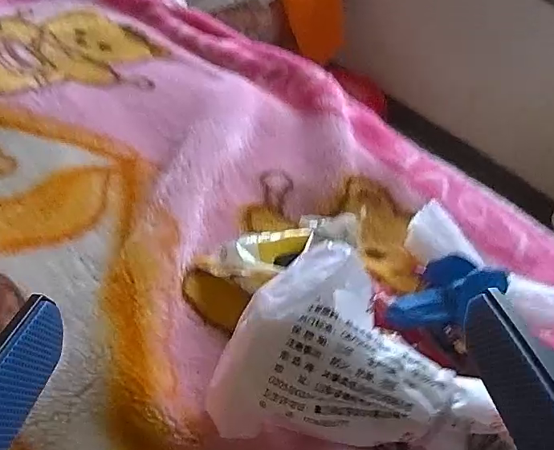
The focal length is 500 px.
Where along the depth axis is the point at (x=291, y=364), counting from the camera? ~6.3 inches
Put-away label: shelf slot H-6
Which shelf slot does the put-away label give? The label gives shelf slot H-6.
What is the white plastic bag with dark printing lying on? A pink patterned blanket
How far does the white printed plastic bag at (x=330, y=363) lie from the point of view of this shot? ~6.3 inches
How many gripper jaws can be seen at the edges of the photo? Two gripper jaws can be seen.
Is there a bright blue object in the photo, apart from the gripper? Yes, there is a bright blue object on the right side.
